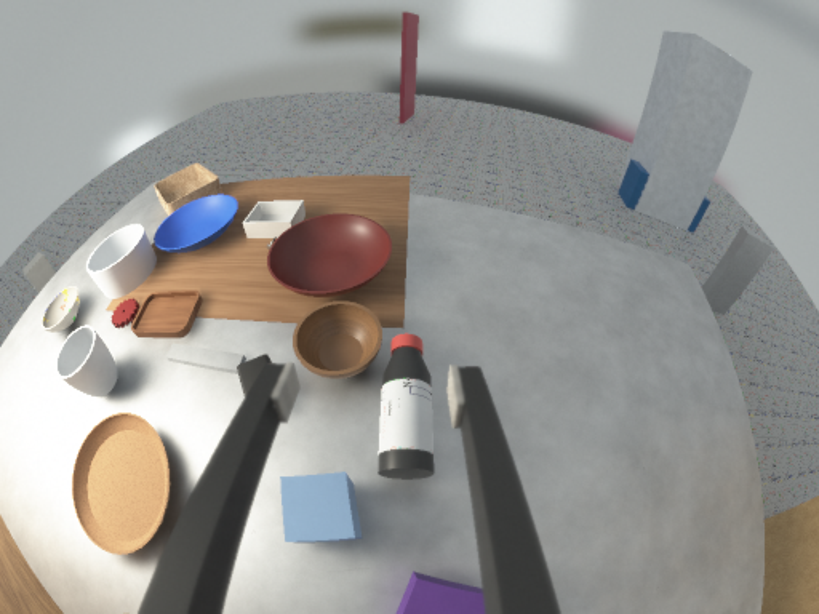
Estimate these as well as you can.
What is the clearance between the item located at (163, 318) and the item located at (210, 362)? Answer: about 1.3 cm
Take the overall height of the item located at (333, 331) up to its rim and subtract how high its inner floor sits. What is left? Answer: about 2.9 cm
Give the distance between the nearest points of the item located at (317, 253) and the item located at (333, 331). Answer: about 1.1 cm
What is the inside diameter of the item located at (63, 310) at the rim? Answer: about 8.8 cm
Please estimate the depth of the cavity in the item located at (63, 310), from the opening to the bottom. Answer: about 3.0 cm
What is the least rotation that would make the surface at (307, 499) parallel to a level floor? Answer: about 0 deg
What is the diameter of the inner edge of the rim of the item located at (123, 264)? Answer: about 11.2 cm
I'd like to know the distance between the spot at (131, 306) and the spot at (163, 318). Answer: about 7.7 cm
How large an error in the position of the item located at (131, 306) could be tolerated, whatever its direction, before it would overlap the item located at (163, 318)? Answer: about 1.3 cm
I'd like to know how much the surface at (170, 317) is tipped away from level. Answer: about 0 deg
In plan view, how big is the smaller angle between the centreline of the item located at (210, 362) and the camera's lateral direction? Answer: about 4 deg
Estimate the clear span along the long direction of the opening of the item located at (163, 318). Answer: about 9.3 cm
